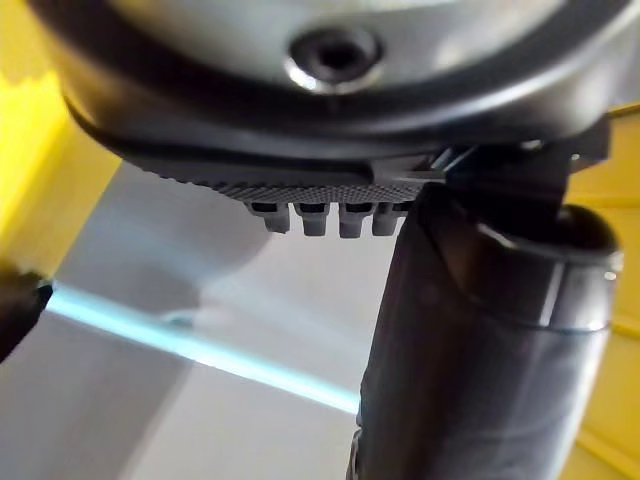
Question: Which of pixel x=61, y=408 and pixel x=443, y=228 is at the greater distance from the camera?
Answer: Comparing pixel x=61, y=408 with pixel x=443, y=228, the object at greater depth is pixel x=61, y=408.

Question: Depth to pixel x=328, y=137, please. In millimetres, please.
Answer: The camera's distance to pixel x=328, y=137 comes out to 50 millimeters.

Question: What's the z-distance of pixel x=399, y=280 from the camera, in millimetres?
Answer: In camera coordinates, pixel x=399, y=280 has a depth of 66 millimeters.

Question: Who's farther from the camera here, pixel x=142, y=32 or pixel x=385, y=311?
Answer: Of pixel x=142, y=32 and pixel x=385, y=311, the one sitting further away is pixel x=385, y=311.

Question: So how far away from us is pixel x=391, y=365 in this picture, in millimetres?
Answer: From the viewpoint of this photo, pixel x=391, y=365 is 65 millimeters away.

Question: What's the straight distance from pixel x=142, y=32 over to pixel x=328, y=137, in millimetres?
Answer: The 3D distance between pixel x=142, y=32 and pixel x=328, y=137 comes to 29 millimeters.

